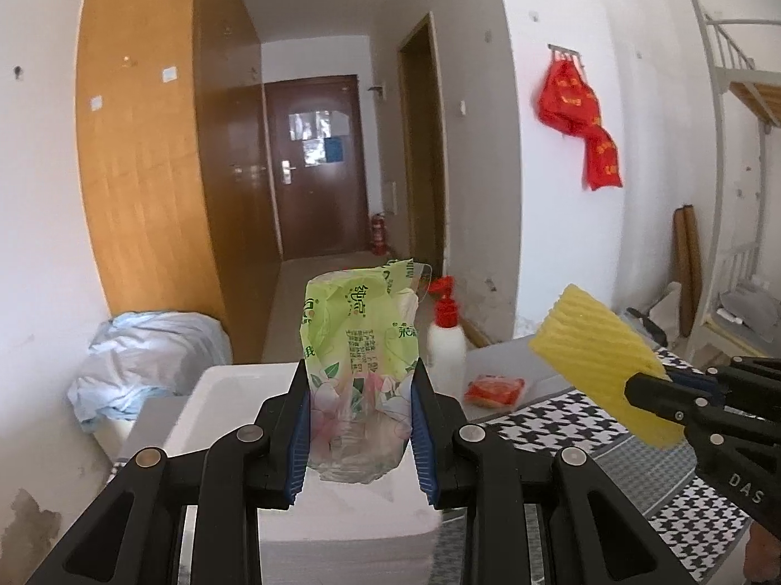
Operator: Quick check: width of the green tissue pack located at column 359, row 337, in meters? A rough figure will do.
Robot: Roughly 0.03 meters.
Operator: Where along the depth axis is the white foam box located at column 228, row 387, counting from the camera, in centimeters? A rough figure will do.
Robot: Roughly 28 centimeters.
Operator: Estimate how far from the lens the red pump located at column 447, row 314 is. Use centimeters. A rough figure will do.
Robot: Roughly 36 centimeters.
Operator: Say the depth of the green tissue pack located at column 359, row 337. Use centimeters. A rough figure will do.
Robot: Roughly 12 centimeters.
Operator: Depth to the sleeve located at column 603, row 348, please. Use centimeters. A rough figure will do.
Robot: Roughly 14 centimeters.
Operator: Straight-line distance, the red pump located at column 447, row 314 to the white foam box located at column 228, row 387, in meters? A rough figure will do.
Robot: Roughly 0.23 meters.
